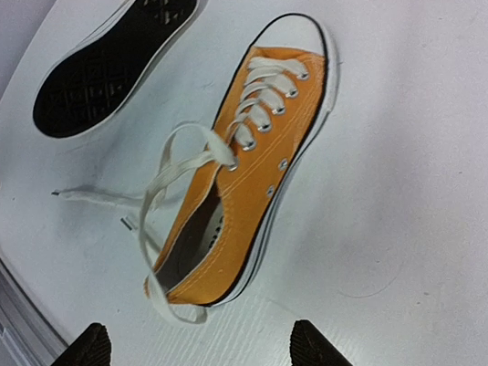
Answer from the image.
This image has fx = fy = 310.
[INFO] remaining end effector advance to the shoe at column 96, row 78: 0.271 meters
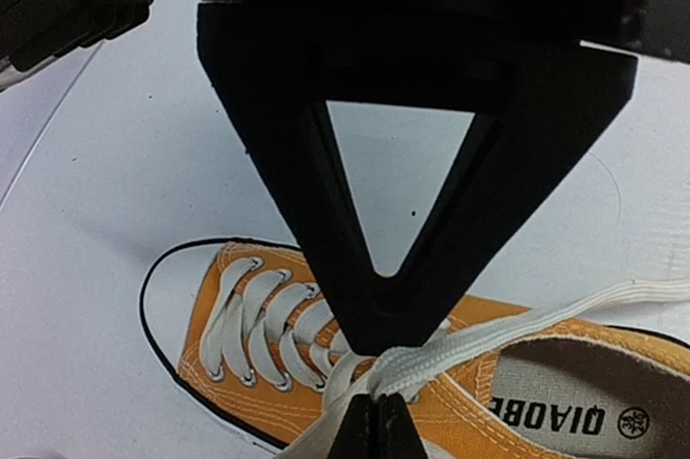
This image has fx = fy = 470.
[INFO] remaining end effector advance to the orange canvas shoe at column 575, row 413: 0.027 meters
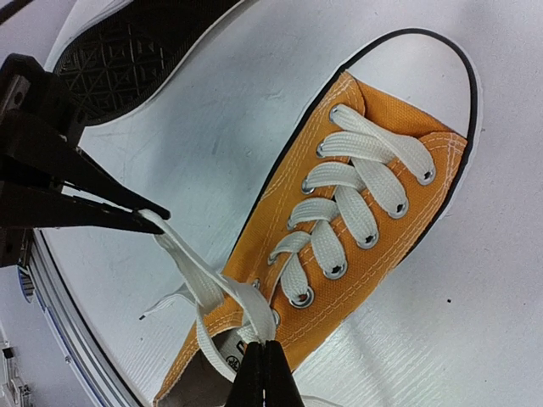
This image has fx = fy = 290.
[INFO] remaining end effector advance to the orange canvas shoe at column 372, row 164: 0.040 meters
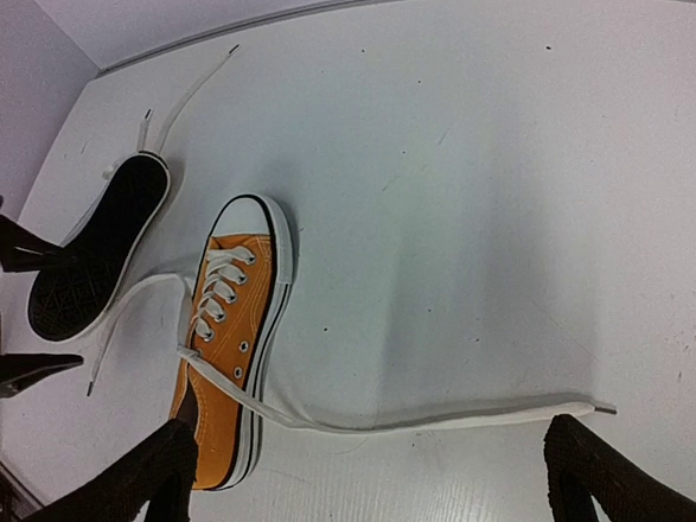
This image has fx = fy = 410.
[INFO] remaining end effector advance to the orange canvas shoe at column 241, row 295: 0.179 meters
